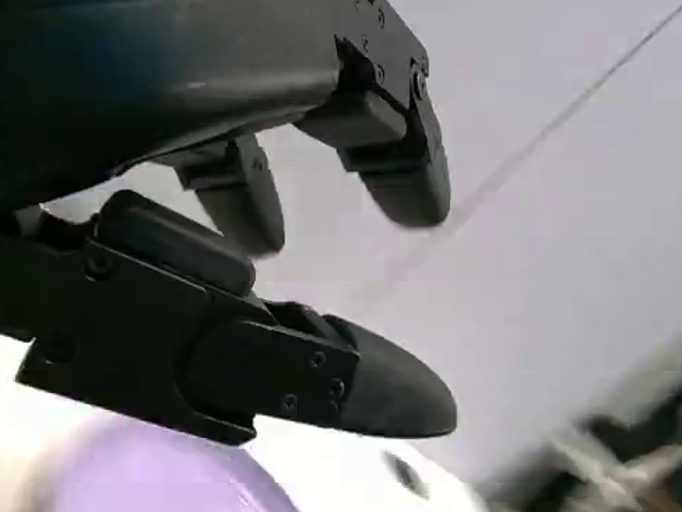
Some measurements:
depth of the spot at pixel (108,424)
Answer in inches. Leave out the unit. 13.0
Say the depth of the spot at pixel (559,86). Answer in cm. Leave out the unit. 54.8
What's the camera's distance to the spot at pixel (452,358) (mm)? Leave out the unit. 678
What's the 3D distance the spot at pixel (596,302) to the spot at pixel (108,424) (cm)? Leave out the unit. 55.8
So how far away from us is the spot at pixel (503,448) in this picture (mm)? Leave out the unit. 736
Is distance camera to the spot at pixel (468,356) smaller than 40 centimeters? no
